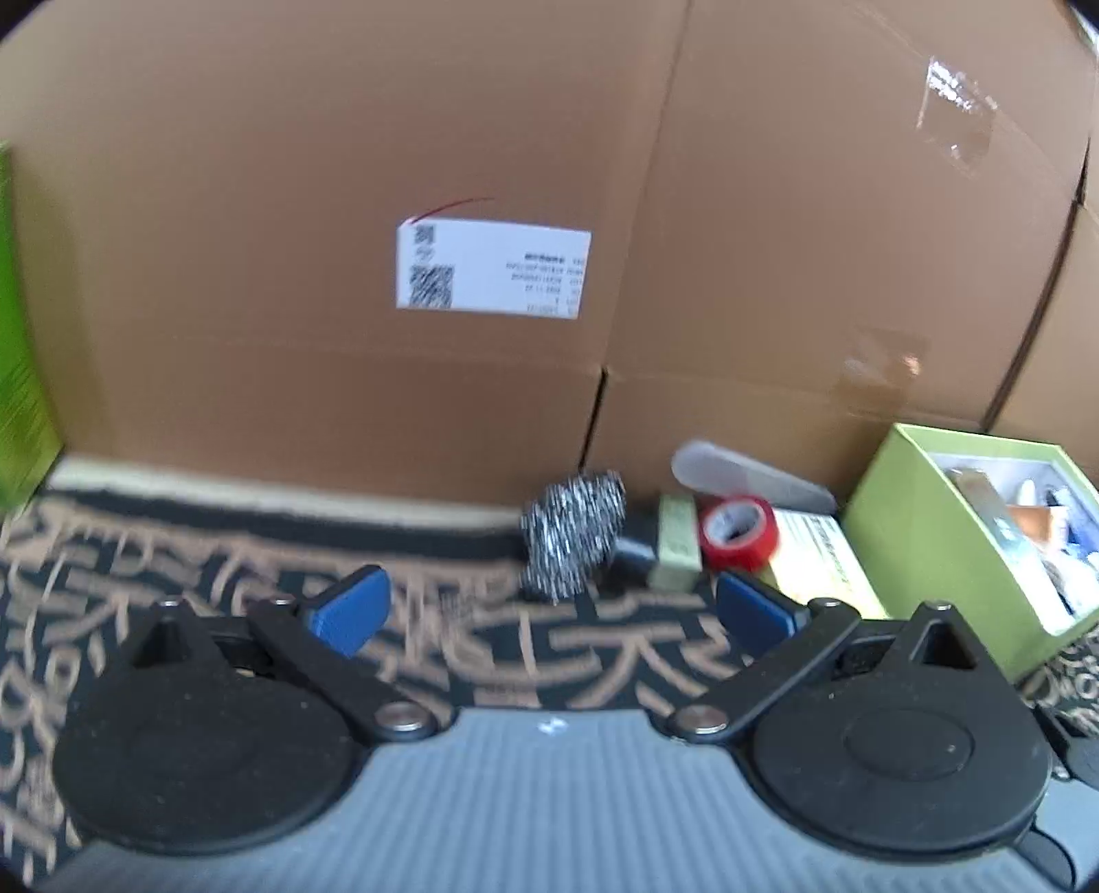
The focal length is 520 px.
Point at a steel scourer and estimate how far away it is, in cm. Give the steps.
Location: (574, 533)
Opposite edges: (571, 599), (574, 475)
Apparent size = √((574 − 571)² + (599 − 475)²) = 124 px
Actual size ≈ 6.1 cm
Distance = focal length × actual size ÷ apparent size = 520 × 6.1 ÷ 124 = 25.6 cm
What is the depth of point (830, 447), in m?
0.295
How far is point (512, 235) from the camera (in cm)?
19.8
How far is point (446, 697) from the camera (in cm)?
18.5
